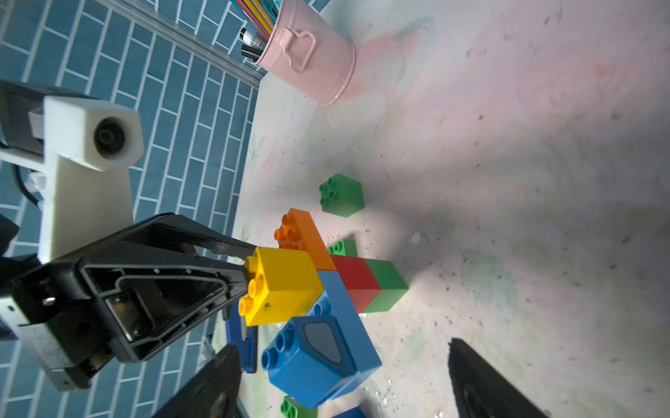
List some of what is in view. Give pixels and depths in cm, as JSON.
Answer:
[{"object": "yellow brick", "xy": [283, 286], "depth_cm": 13.4}, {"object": "blue brick", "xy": [311, 362], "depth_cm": 11.2}]

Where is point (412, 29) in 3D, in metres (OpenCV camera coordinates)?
(0.085, -0.202, 0.272)

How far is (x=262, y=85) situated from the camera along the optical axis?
2.294ft

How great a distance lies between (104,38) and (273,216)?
0.593m

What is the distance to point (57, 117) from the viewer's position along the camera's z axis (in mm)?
119

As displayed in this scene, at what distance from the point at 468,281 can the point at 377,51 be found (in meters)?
0.289

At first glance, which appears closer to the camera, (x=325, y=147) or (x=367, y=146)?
(x=367, y=146)

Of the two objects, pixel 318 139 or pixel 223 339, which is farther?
pixel 223 339

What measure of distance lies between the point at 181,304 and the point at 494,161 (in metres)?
0.241

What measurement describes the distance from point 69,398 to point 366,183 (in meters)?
0.793

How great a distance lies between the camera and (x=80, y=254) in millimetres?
126

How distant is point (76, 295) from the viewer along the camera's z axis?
0.120 metres

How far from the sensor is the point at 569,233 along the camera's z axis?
142 millimetres

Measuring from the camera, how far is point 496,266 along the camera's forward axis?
0.548 feet

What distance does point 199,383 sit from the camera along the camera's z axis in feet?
0.235

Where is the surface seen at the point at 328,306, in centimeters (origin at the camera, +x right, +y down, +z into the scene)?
(-0.6, 5.2, 14.5)

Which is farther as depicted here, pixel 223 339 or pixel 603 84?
pixel 223 339

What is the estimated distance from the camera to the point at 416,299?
0.683 feet
